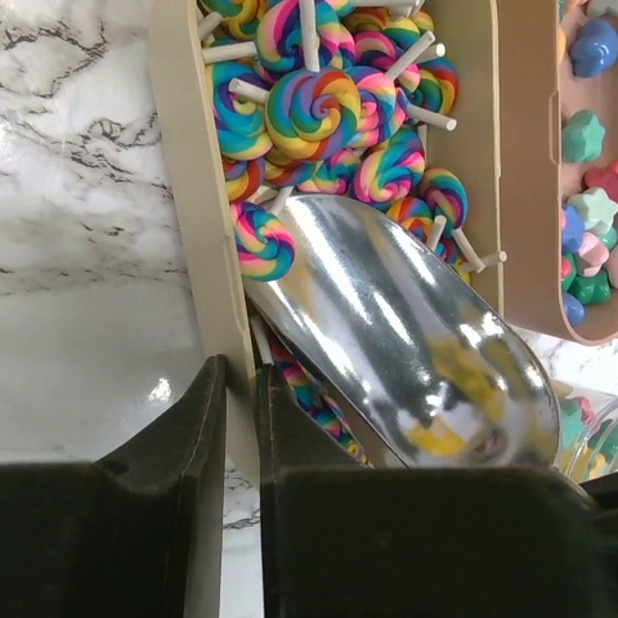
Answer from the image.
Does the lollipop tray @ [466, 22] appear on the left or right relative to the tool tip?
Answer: Right
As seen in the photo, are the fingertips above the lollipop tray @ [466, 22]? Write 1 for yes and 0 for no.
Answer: 0
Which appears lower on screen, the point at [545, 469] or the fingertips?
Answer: The point at [545, 469]
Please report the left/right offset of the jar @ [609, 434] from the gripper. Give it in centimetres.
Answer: 16.1 centimetres right
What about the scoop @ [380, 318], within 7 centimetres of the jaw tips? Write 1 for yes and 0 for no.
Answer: 1
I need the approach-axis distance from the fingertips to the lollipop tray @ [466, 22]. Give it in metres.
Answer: 0.096 metres
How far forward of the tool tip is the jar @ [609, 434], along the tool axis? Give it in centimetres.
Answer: 2.4 centimetres
